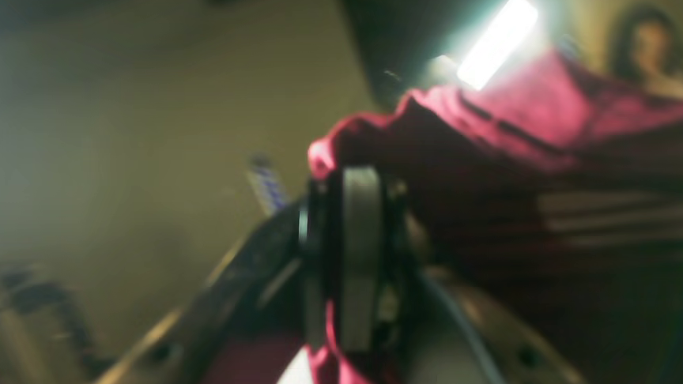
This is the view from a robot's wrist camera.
Which is farther out, the spot at pixel (x=419, y=30) or the spot at pixel (x=16, y=127)?
The spot at pixel (x=419, y=30).

Please tell me the depth of the spot at pixel (x=316, y=129) as seen from the camera.
2.53 metres.

Please tell me the depth of the spot at pixel (x=308, y=50) as seen from the camera.
2.55 metres.

In this picture, how far from the camera is the spot at pixel (x=303, y=139)?
2.51 metres.

What distance is the spot at pixel (x=296, y=29) from the camera at?
2.54 metres.

Taking 5 metres as the threshold, is the spot at pixel (x=213, y=240) beyond it from the camera?
Nope.

